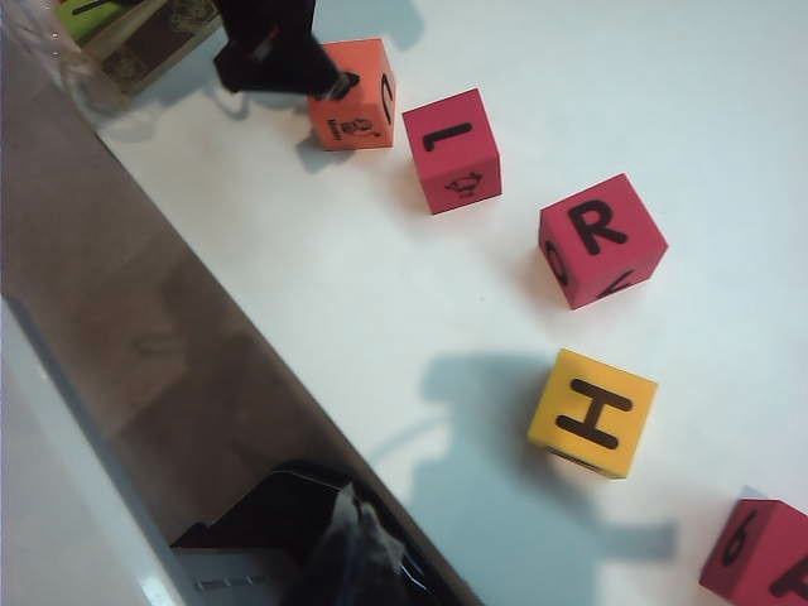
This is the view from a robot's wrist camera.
Query: Suppose the orange block at pixel (357,120) and the pink-red block at pixel (755,567) swapped spots. In the image, which side of the pink-red block at pixel (755,567) would the orange block at pixel (357,120) then be on: left or right? Answer in JSON.
Result: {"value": "right"}
Query: If air were blown at the pink-red block at pixel (755,567) from the photo's middle outward, which way would the pink-red block at pixel (755,567) be pushed, left or right? Answer in JSON.
Result: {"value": "right"}
